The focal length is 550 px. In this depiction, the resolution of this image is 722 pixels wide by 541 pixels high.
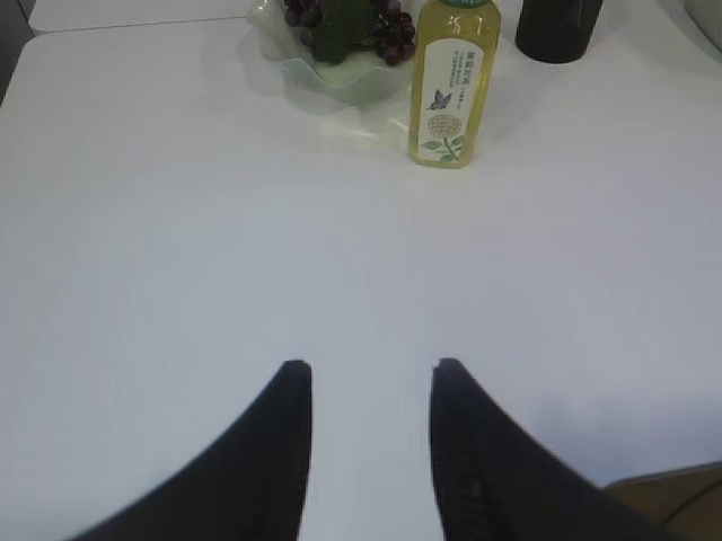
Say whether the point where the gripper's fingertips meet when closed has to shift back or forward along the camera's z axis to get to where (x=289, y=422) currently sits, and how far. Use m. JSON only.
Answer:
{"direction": "back", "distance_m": 0.030}

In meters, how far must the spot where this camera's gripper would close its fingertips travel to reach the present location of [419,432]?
0.252

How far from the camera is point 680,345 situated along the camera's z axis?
39.4 centimetres

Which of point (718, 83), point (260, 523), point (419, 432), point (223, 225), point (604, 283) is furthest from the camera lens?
point (718, 83)

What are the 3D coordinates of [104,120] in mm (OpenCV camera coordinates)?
(-252, -130, 548)

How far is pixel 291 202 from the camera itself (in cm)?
48.1

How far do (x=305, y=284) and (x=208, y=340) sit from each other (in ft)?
0.269

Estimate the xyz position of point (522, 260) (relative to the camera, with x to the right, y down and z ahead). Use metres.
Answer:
(0.128, 0.007, 0.441)

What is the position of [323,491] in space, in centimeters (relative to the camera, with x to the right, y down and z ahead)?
(-2.3, 14.3, 33.3)

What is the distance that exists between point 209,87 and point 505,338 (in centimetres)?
39.7

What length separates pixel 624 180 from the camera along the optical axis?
0.495 meters

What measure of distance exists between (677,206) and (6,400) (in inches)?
20.93

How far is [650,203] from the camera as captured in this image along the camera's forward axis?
18.84 inches

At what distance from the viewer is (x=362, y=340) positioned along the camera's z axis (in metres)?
0.397

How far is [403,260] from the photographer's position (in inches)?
17.37

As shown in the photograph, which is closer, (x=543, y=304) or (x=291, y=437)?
(x=291, y=437)

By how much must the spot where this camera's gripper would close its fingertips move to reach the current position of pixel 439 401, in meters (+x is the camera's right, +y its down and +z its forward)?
(0.013, -0.003, -0.014)

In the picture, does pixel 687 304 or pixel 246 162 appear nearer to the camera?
pixel 687 304

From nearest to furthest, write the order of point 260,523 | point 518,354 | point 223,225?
point 260,523, point 518,354, point 223,225

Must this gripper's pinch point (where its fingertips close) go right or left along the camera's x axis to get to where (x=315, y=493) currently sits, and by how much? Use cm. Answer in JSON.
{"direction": "left", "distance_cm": 3.0}

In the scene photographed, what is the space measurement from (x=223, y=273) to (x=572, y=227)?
28.6 cm

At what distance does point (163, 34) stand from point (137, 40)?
29 mm

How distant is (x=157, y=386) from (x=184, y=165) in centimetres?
21.8

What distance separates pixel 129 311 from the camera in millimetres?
412

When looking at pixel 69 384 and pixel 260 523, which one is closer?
pixel 260 523

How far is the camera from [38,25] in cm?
65.6

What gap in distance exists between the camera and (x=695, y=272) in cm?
43.3
